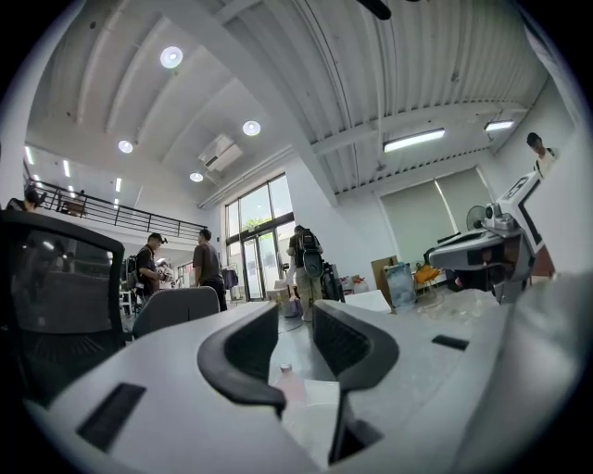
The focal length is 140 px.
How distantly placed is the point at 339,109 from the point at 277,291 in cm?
388.7

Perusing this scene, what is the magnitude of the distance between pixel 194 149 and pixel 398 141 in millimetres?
6295

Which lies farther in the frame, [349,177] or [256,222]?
[256,222]

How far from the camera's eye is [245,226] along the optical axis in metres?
5.598

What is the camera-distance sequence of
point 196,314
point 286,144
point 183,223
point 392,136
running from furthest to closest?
point 183,223 > point 286,144 > point 392,136 > point 196,314

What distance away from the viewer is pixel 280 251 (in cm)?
460.4

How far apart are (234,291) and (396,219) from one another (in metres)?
6.148

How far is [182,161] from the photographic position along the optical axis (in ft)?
14.630

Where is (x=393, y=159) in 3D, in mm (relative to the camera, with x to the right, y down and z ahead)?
(2193, -1654, 2503)

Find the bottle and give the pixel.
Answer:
(289,381)

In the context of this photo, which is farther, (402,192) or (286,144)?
(286,144)

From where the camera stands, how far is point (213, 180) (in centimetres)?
528.7

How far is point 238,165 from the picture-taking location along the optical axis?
210.81 inches

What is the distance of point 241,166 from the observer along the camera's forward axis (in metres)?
5.311

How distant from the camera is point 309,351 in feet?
3.911

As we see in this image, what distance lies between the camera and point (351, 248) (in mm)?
3373

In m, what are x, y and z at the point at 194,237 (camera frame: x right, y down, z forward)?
(-4.517, 0.160, 5.495)

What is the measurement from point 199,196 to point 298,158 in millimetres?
5100
